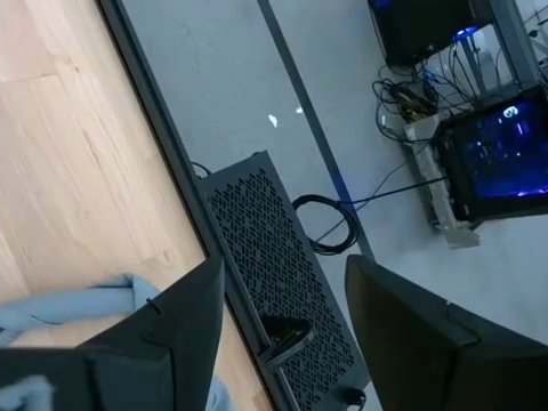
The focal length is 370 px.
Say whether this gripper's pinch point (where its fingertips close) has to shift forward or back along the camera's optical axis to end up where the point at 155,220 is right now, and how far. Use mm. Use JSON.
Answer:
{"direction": "forward", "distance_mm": 258}

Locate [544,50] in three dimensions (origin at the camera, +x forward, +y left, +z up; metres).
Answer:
(2.538, -1.758, 1.011)

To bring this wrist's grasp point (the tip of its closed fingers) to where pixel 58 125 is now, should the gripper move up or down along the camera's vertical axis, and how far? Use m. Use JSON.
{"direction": "up", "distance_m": 0.094}

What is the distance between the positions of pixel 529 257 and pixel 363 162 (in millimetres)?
1814

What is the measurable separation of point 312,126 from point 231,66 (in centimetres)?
47.5

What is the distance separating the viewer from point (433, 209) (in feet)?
7.39

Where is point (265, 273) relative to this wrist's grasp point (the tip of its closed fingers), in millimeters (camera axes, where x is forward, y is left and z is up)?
(663, 22, -122)

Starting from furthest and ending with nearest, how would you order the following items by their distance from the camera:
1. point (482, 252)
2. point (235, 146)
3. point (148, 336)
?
point (482, 252) > point (235, 146) > point (148, 336)

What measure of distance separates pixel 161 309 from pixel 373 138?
208.7cm

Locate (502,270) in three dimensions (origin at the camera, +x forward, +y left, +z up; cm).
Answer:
(263.1, -156.1, -44.2)

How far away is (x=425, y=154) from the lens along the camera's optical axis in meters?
2.05

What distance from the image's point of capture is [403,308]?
75 millimetres

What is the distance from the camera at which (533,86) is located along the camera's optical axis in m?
1.78

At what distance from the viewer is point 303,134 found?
1.74 meters

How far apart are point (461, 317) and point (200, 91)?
149.0cm

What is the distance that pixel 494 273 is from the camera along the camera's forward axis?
8.407 ft

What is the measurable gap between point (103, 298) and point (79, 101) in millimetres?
189

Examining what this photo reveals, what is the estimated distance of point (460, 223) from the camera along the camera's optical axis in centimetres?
210.8

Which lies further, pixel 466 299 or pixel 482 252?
pixel 482 252

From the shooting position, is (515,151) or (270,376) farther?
(515,151)

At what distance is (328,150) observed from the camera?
1.82m

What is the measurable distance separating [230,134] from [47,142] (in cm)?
119.8

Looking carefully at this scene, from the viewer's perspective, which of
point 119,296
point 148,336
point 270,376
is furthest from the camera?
point 270,376

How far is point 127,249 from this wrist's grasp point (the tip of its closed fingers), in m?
0.28

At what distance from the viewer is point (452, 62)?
7.257 ft

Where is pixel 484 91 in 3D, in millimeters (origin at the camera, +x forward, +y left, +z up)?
(2320, -1267, 687)

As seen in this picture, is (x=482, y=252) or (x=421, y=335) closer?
(x=421, y=335)
